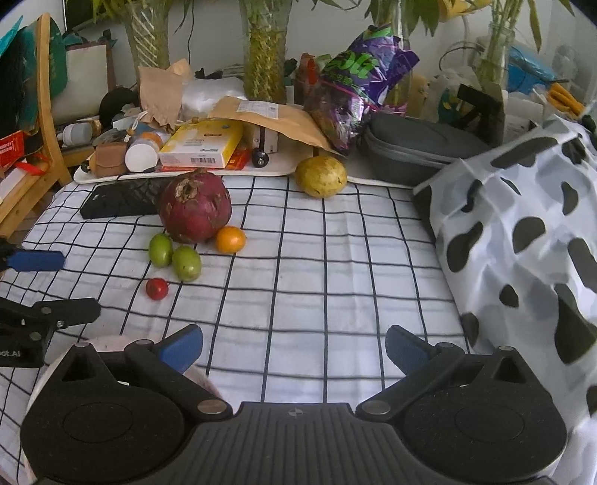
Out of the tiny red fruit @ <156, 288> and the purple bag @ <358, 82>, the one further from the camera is the purple bag.
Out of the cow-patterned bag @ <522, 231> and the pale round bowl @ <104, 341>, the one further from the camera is the cow-patterned bag.
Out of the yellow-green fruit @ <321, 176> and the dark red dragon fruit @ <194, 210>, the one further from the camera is the yellow-green fruit.
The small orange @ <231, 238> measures 3 cm across.
